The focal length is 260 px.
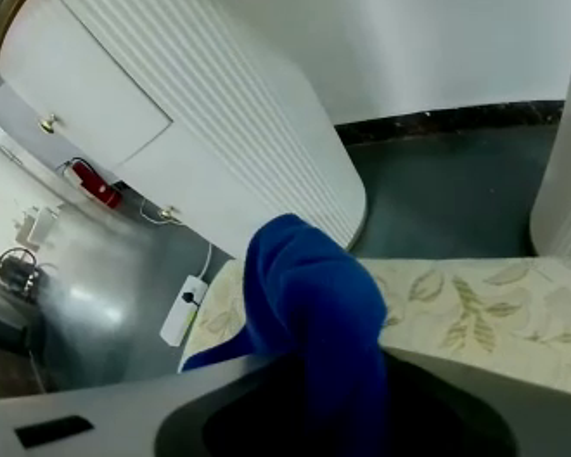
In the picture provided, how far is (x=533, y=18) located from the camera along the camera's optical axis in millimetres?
286

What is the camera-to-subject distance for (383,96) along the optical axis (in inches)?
24.60

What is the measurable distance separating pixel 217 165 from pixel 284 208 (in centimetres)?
14.5

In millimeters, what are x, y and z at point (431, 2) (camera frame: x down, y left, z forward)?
(-469, -278, 373)

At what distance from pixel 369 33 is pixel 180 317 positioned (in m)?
0.947

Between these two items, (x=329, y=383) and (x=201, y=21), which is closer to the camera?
(x=329, y=383)

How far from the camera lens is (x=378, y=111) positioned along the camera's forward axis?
2.214 feet

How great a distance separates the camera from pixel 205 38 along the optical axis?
268 mm

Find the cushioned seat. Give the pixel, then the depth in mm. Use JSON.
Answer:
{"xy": [561, 307], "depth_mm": 69}

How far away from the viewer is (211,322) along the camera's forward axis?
0.172 m

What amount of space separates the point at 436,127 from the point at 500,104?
0.625 ft

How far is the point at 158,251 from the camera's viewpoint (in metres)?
1.148

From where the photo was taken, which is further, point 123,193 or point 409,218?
point 123,193

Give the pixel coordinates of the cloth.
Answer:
[310,326]

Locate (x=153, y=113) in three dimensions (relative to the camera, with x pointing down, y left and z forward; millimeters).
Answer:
(-135, 164, 294)

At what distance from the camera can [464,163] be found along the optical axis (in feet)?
1.867

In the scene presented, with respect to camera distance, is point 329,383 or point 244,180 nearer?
point 329,383

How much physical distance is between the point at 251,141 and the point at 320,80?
1.388 feet

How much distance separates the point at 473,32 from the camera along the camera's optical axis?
0.382 metres
